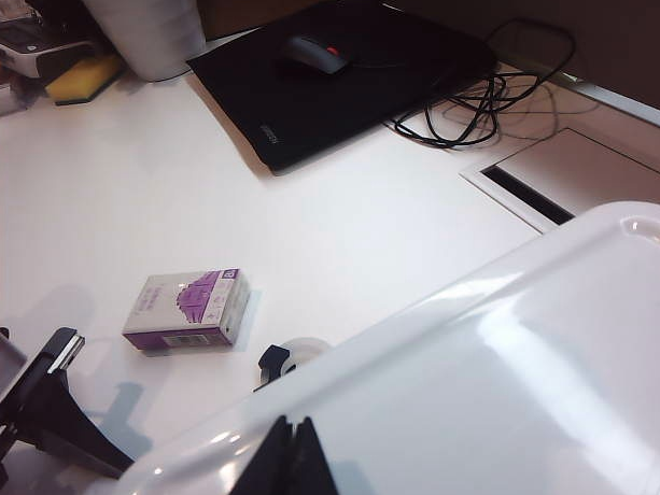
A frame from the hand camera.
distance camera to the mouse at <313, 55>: 22.7 in
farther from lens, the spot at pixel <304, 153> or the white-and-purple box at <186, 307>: the spot at pixel <304, 153>
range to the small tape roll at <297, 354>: 12.5 in
